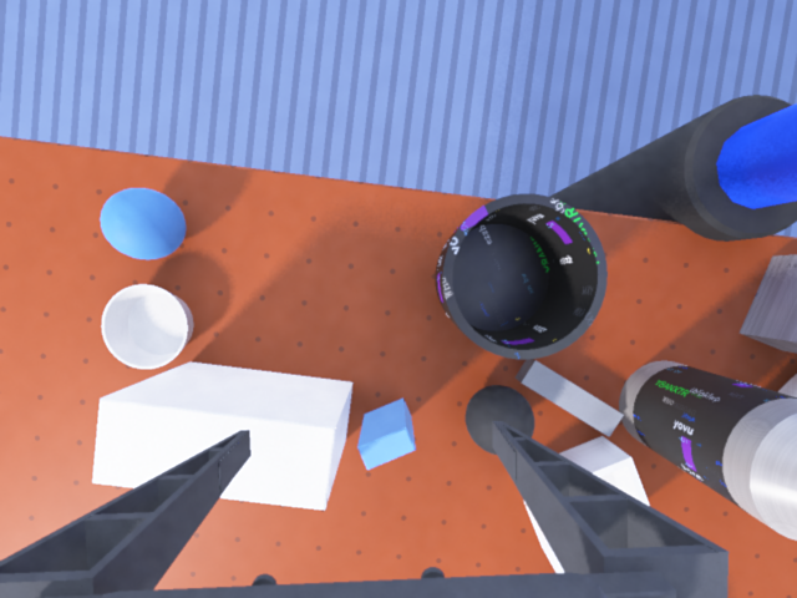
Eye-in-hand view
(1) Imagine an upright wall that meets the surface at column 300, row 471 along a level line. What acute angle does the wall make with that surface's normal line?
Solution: ~0°
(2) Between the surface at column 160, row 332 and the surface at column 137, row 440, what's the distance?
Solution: ~9.2 cm
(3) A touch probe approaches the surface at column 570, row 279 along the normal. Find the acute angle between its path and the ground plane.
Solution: ~3°
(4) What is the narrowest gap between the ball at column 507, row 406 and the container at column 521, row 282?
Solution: ~2.7 cm
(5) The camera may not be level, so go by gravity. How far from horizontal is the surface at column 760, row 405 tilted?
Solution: ~89°
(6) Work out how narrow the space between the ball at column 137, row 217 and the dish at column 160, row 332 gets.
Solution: ~1.6 cm
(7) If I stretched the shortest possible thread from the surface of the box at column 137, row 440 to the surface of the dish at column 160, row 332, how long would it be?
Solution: ~0.5 cm
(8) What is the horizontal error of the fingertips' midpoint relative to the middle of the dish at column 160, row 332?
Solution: ~15.4 cm
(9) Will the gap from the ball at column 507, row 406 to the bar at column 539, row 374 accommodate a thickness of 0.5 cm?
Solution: yes
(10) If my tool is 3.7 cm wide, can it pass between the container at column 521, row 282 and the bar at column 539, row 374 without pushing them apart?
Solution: no
